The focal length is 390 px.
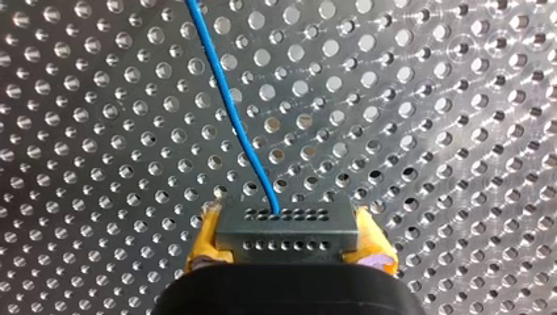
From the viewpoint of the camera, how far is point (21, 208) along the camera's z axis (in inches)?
10.94

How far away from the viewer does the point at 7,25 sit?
9.37 inches

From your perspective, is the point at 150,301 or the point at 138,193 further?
the point at 150,301

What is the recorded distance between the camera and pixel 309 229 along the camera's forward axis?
114 millimetres

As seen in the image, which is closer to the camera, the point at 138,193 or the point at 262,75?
the point at 262,75

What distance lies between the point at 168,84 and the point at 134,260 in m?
0.129

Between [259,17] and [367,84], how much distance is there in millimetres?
72

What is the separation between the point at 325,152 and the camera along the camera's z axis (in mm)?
245

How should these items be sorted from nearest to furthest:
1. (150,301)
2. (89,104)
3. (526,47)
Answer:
(526,47) < (89,104) < (150,301)

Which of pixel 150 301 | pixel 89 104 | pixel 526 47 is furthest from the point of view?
pixel 150 301

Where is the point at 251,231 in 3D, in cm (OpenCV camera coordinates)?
(-0.8, 1.8, 11.4)

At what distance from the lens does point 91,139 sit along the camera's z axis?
0.257 metres

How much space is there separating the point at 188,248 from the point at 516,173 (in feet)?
0.706

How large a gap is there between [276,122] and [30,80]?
0.156 meters

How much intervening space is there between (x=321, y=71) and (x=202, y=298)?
0.178 metres

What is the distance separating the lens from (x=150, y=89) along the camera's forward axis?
0.244m

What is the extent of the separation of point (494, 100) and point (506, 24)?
41 millimetres

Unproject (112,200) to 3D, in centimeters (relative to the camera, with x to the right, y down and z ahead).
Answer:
(-11.4, 2.1, 26.9)

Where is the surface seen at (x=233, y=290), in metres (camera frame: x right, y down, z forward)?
(-0.009, 0.024, 0.077)

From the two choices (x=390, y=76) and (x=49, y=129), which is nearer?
(x=390, y=76)

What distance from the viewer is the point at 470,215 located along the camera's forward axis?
24.9cm

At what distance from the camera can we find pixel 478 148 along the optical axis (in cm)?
23.5

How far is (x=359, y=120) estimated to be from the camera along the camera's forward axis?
236mm
